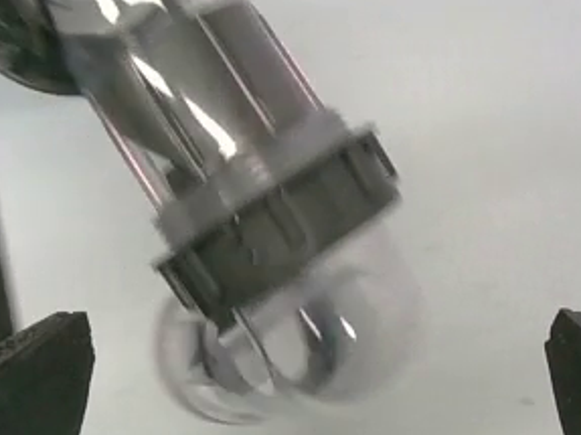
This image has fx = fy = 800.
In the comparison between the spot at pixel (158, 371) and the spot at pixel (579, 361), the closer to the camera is the spot at pixel (579, 361).
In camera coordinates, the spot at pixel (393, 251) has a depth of 46.5 cm.
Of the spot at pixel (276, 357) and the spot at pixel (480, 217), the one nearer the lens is the spot at pixel (276, 357).
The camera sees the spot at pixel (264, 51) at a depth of 20.0 cm.
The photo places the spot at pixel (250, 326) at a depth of 19.4 cm.
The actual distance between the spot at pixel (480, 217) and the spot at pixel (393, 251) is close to 6.1 cm.
